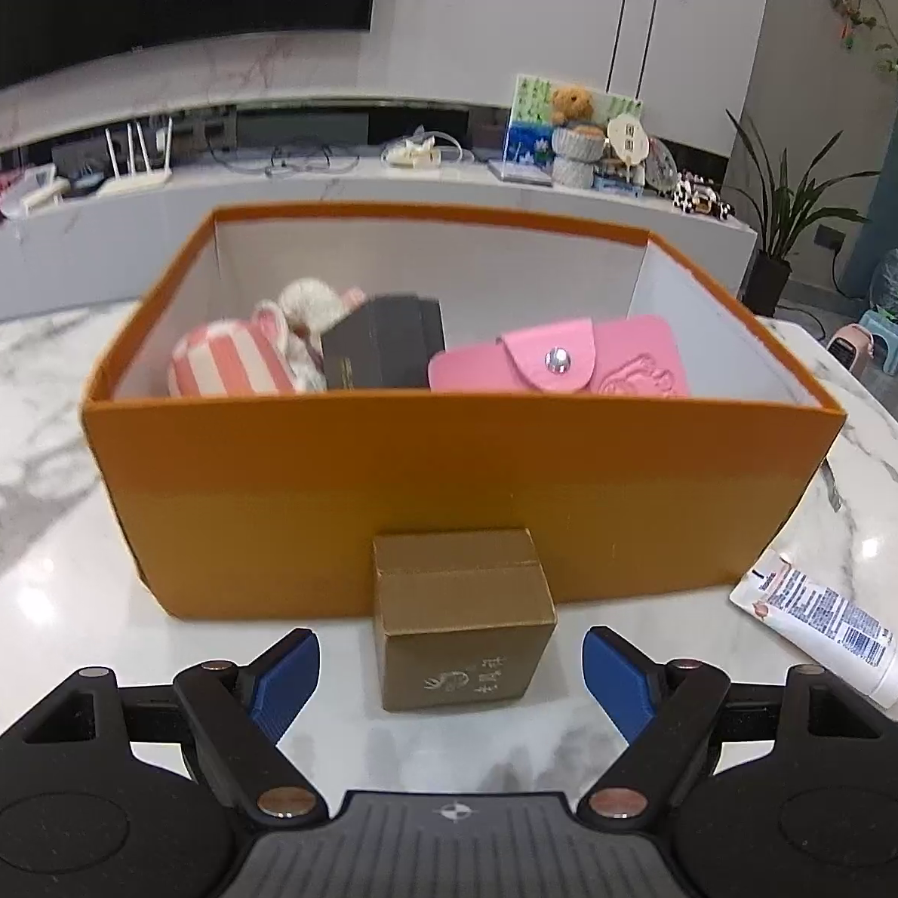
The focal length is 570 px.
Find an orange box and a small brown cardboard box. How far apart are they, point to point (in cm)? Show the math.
Orange box: pixel (252, 505), depth ≈ 18.1 cm
Small brown cardboard box: pixel (465, 614), depth ≈ 18.1 cm
Difference in the image plane ≈ 8.0 cm
Depth difference = 18.1 − 18.1 = 0.0 cm
Straight-line distance = √(difference in the image plane² + depth difference²) = √(8.0² + 0.0²) = 8.0 cm
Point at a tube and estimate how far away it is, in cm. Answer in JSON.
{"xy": [838, 635], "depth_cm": 23.1}
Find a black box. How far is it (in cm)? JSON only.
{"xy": [385, 342], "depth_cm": 21.9}
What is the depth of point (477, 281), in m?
0.352
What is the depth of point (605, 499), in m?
0.207
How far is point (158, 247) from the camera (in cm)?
118.1
